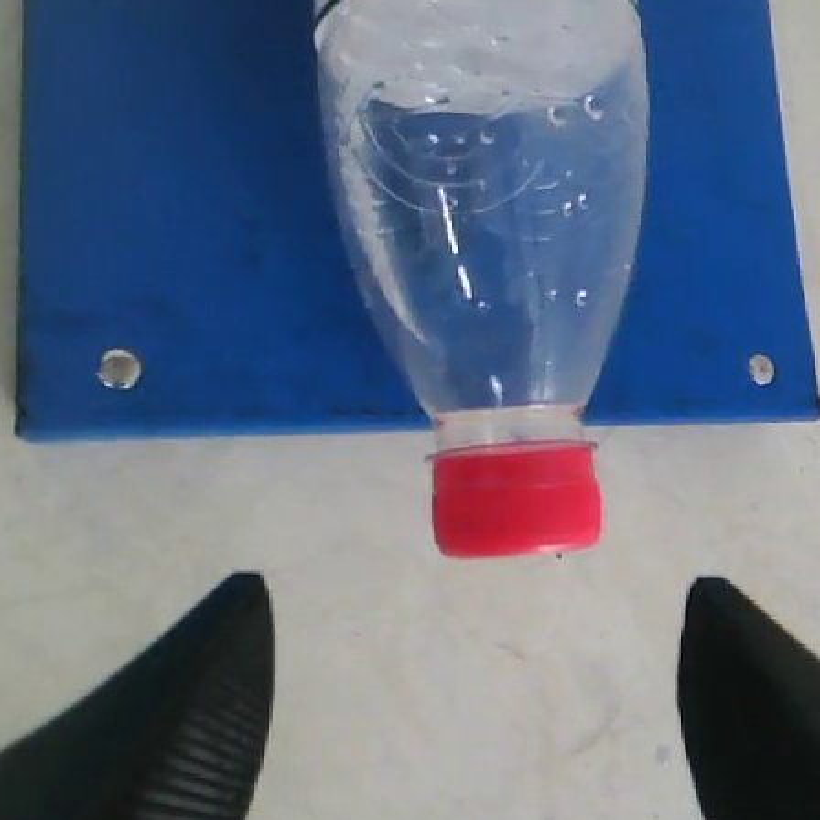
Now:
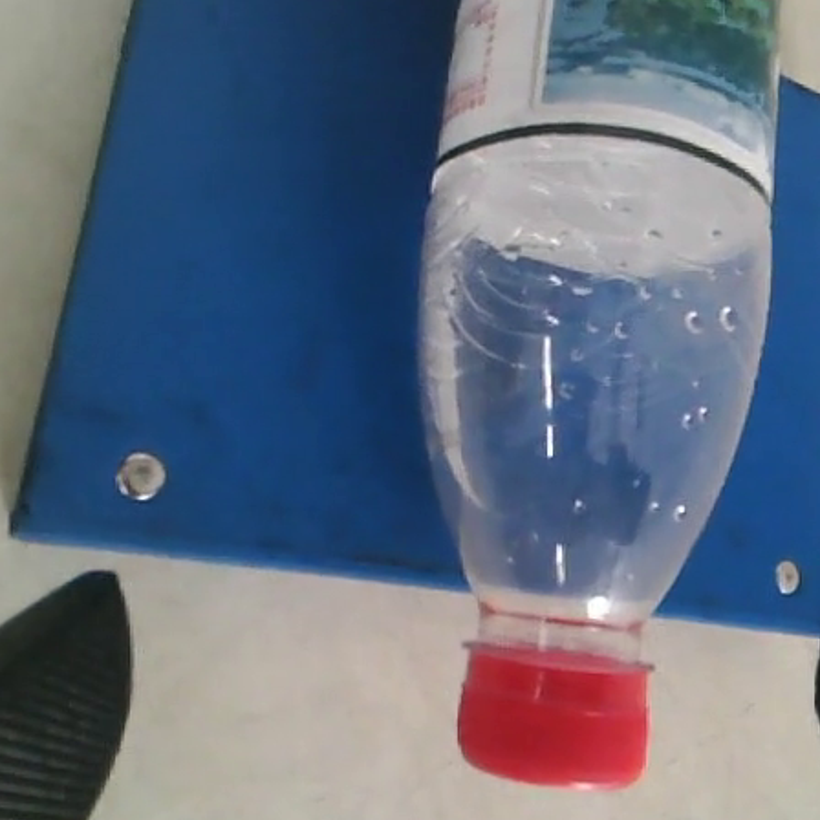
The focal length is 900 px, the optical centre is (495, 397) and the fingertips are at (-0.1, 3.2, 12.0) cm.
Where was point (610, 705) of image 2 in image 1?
[557, 477]
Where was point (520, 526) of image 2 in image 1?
[452, 342]
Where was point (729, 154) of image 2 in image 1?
out of view
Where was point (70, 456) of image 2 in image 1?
[53, 361]
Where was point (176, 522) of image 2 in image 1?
[161, 404]
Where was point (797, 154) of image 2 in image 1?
out of view
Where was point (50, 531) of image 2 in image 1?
[50, 428]
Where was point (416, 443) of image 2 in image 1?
[354, 298]
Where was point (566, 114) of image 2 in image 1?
out of view
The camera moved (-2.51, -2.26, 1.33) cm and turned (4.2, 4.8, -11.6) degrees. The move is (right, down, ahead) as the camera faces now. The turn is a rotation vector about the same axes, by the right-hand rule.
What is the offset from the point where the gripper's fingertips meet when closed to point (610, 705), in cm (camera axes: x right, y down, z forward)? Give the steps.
Match in image 1: (557, 477)
Lens distortion: small
With the camera's turn undone = (557, 477) rotated by (-4.2, -4.8, 11.6) degrees = (458, 547)
Shift in y = 547 - 705 = -158 px
Pixels from centre = 547 - 397 = 150 px
Depth = (focal length · move down - pixels from centre · move ahead) / shift = (900 · (-2.26) - 150 · 1.33) / (-158) = (-2034 - 199.5) / (-158) = -2233.5 / (-158) = 14.1 cm
Right of the camera = (x - centre x) · depth / focal length = (610 - 495) · 14.1 / 900 = 1.8 cm
Down from the camera = (y - centre y) · depth / focal length = (705 - 397) · 14.1 / 900 = 4.8 cm
Offset = (right, down, depth) - fingertips = (1.8, 4.8, 14.1) - (-0.1, 3.2, 12.0) = (1.9, 1.6, 2.1) cm
Would closing now pinch that exact spot? no
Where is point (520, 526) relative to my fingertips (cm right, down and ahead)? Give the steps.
Match in image 1: (452, 342)
Lens distortion: small
With the camera's turn undone = (452, 342) rotated by (-4.2, -4.8, 11.6) degrees = (382, 392)
Shift in x = 382 - 520 = -138 px
Pixels from centre = 382 - 495 = -113 px
Depth = (focal length · move right - pixels from centre · move ahead) / shift = (900 · (-2.51) - (-113) · 1.33) / (-138) = (-2259 - (-150.29)) / (-138) = -2108.71 / (-138) = 15.3 cm
Right of the camera = (x - centre x) · depth / focal length = (520 - 495) · 15.3 / 900 = 0.4 cm
Down from the camera = (y - centre y) · depth / focal length = (526 - 397) · 15.3 / 900 = 2.2 cm
Offset = (right, down, depth) - fingertips = (0.4, 2.2, 15.3) - (-0.1, 3.2, 12.0) = (0.5, -1.0, 3.3) cm
Would closing now pinch that exact spot? no
